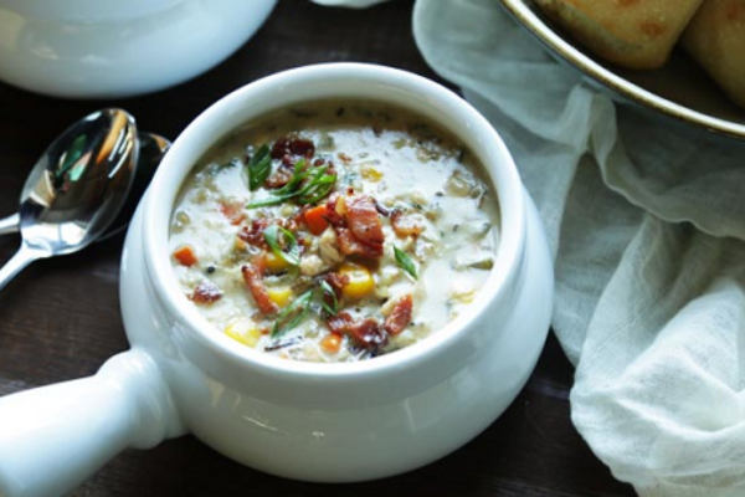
Width-wise, the sliced green onion at (303,193) comes in at 12 millimetres.
Based on the photo, the length of the bacon piece at (359,223) is estimated at 21 millimetres.
The distance from the bacon piece at (359,223) to the creamy broth at (334,231) is 8 millimetres.
